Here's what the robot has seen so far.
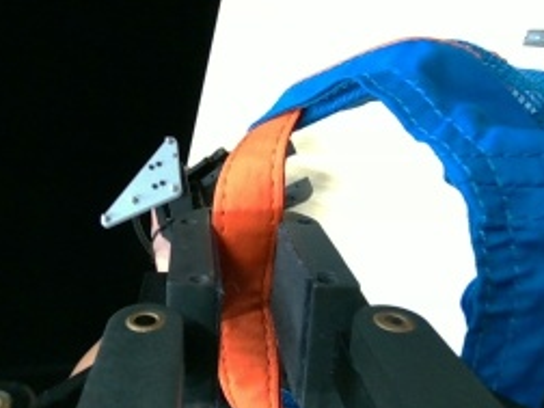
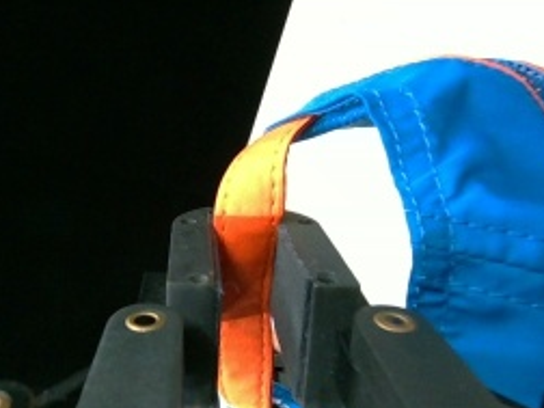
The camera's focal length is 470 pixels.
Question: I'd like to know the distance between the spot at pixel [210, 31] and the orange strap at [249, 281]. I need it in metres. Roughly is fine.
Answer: Taking depth into account, the spot at pixel [210, 31] and the orange strap at [249, 281] are 1.18m apart.

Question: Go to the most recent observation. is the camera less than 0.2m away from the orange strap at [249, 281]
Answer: Yes.

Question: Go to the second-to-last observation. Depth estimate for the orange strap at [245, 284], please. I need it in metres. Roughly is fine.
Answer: Along the camera's viewing axis, the orange strap at [245, 284] is 0.11m out.

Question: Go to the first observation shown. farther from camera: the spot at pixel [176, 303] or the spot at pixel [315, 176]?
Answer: Ranking the spot at pixel [176, 303] and the spot at pixel [315, 176] by depth, the farther comes out as the spot at pixel [315, 176].

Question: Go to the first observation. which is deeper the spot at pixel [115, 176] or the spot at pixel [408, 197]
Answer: Between the spot at pixel [115, 176] and the spot at pixel [408, 197], the more distant from the lens is the spot at pixel [115, 176].

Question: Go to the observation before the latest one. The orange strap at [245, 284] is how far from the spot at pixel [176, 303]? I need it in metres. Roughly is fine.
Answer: Measured in 3D, the distance from the spot at pixel [176, 303] to the orange strap at [245, 284] is 0.04m.

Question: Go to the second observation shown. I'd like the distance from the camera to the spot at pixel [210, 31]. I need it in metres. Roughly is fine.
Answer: The camera sees the spot at pixel [210, 31] at a depth of 1.19m.

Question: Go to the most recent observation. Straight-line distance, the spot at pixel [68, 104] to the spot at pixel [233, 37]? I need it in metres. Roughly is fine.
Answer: The direct distance between the spot at pixel [68, 104] and the spot at pixel [233, 37] works out to 0.46m.

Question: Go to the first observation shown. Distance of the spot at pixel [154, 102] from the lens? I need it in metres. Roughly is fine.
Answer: The depth of the spot at pixel [154, 102] is 1.23m.

